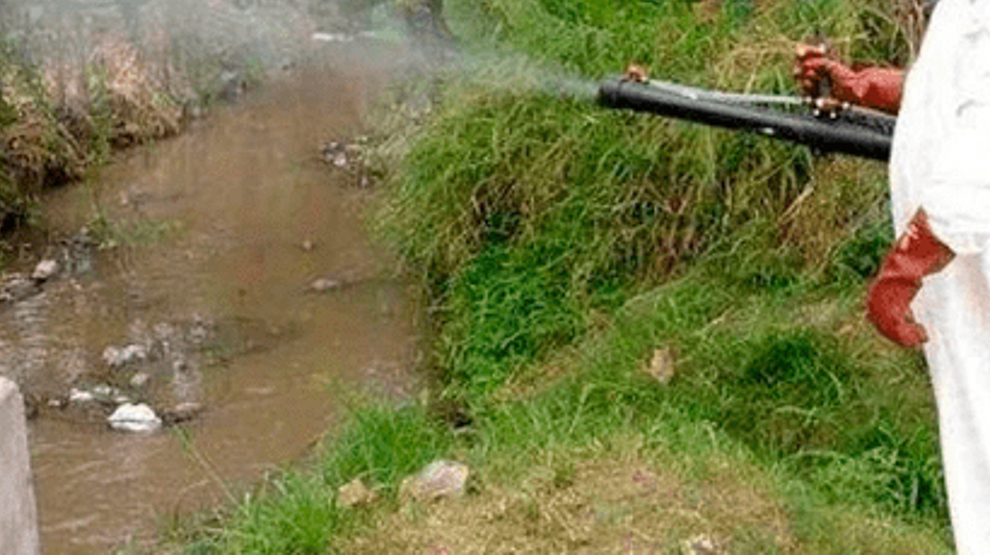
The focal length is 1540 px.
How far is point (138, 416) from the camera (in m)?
6.797
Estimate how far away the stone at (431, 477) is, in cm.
447.3
